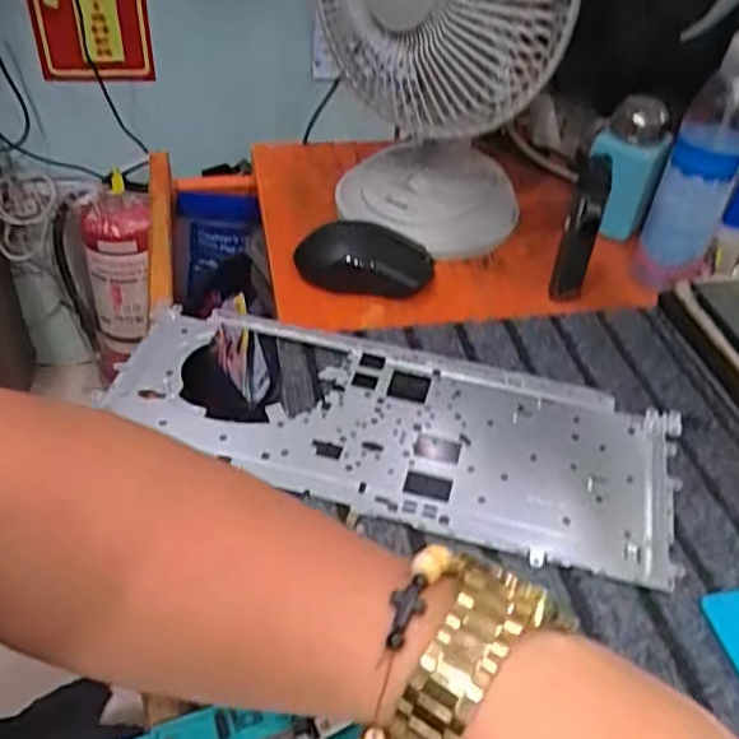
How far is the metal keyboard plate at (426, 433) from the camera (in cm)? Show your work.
Edge pixels: (117, 373), (674, 504)
Physical size ≈ 34.3 cm
Size in pixels = √((674 − 117)² + (504 − 373)²) = 572 px
Focal length ≈ 740 px
Distance = focal length × physical size ÷ size in pixels = 740 × 34.3 ÷ 572 = 44.4 cm
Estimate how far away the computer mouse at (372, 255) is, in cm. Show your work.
Edge pixels: (293, 253), (434, 266)
Physical size ≈ 10.5 cm
Size in pixels = √((434 − 293)² + (266 − 253)²) = 142 px
Distance = focal length × physical size ÷ size in pixels = 740 × 10.5 ÷ 142 = 54.7 cm
